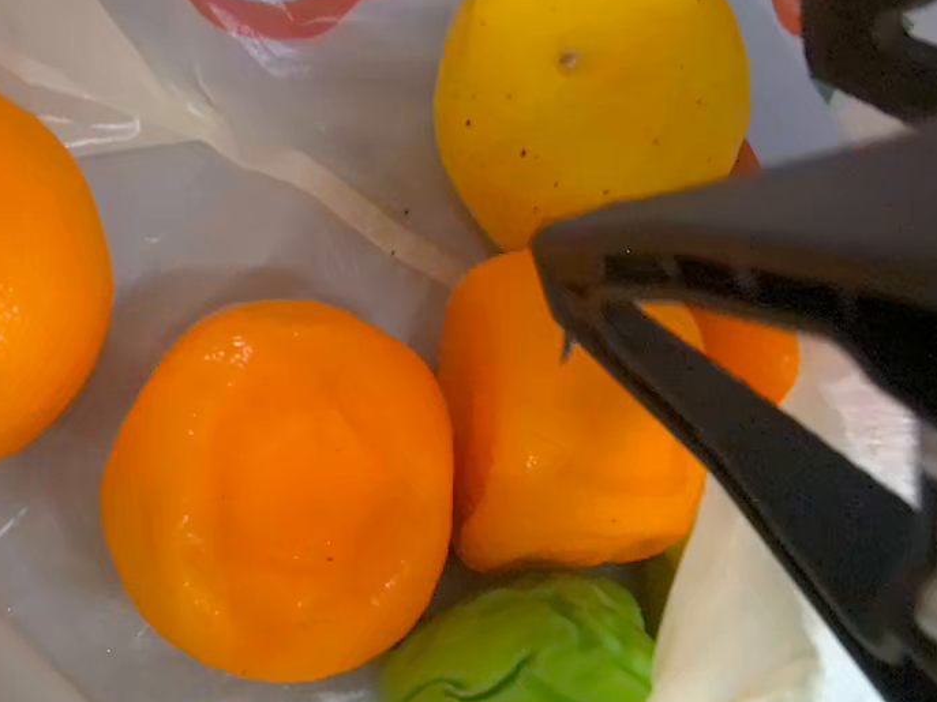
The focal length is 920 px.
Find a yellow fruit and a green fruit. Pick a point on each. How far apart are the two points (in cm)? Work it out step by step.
Yellow fruit: at (592, 90), depth ≈ 19.5 cm
Green fruit: at (520, 682), depth ≈ 18.2 cm
Gap in the image plane ≈ 11.6 cm
Depth gap = 19.5 - 18.2 = 1.3 cm
Straight-line distance = √(gap in the image plane² + depth gap²) = √(11.6² + 1.3²) = 11.7 cm
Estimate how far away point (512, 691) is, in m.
0.182
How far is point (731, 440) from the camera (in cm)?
11.7
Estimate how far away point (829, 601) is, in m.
0.107
